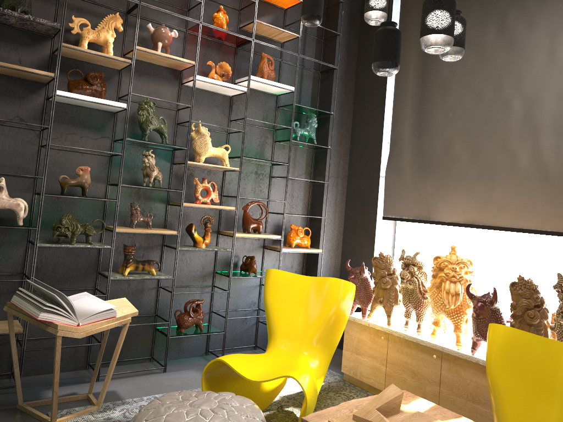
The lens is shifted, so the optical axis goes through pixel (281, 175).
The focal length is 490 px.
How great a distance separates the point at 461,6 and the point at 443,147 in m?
1.19

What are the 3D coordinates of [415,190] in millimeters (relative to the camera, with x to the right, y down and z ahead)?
(1171, 132, 4237)

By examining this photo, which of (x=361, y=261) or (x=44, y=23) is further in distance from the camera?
(x=361, y=261)

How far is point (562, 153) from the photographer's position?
3288 mm

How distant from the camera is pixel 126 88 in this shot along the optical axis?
380cm

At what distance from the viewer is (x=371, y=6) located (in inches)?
99.8

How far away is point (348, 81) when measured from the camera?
495 centimetres

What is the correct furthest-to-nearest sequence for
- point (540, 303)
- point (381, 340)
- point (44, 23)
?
1. point (381, 340)
2. point (44, 23)
3. point (540, 303)

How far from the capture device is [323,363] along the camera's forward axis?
10.4ft

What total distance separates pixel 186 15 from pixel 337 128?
1796 millimetres

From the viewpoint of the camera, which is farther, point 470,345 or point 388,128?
point 388,128

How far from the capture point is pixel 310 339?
316 cm

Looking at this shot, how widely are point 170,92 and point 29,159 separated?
1.19m

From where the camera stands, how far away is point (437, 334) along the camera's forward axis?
3453 millimetres

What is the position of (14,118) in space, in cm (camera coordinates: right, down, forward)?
(-184, -39, 334)

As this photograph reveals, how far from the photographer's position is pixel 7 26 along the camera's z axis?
3315mm

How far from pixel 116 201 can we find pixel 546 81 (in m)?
3.17

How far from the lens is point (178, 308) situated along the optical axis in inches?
160

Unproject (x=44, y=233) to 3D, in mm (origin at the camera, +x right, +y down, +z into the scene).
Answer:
(-1681, 408, 3454)

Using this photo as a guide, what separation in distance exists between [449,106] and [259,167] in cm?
175

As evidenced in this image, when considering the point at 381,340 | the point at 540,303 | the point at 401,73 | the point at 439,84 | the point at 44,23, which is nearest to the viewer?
the point at 540,303

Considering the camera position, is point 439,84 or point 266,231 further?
point 266,231

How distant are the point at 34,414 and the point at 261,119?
286 centimetres
